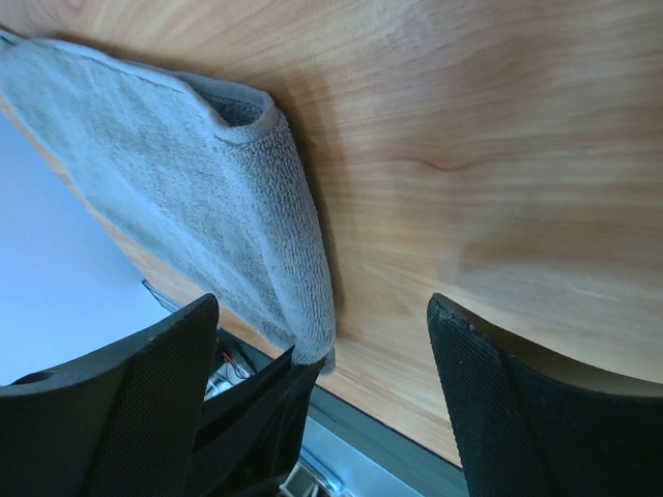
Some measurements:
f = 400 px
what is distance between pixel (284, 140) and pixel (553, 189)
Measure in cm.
9 cm
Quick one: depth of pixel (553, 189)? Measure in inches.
4 in
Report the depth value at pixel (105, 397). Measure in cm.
7 cm
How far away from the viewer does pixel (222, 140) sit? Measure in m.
0.14 m
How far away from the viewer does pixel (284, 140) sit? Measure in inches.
6 in
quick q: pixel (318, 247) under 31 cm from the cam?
yes
